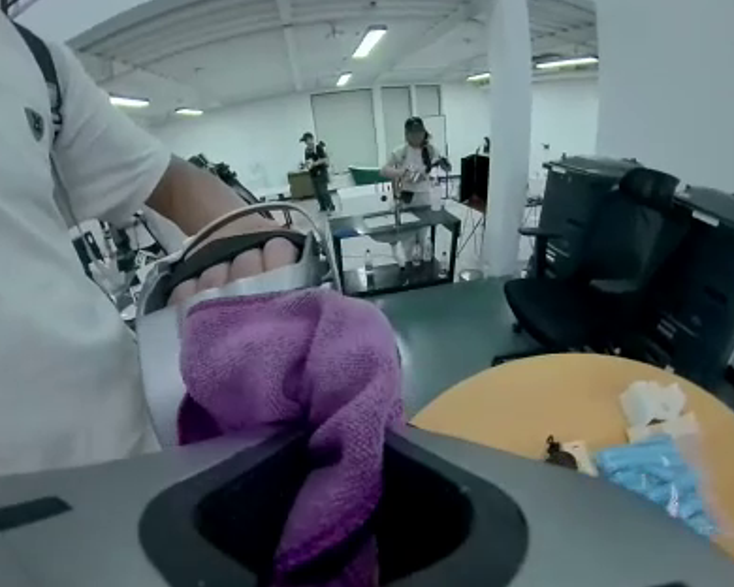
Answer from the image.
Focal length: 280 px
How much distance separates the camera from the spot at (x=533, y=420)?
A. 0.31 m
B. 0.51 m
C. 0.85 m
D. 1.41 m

B. 0.51 m

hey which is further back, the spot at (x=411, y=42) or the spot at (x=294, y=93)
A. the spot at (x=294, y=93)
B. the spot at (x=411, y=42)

A. the spot at (x=294, y=93)

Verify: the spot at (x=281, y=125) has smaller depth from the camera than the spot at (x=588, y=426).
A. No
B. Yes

A. No

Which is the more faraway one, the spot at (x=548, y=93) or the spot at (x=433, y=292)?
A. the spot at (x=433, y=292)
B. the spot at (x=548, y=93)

B. the spot at (x=548, y=93)

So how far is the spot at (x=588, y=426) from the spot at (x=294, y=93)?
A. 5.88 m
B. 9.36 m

A. 5.88 m

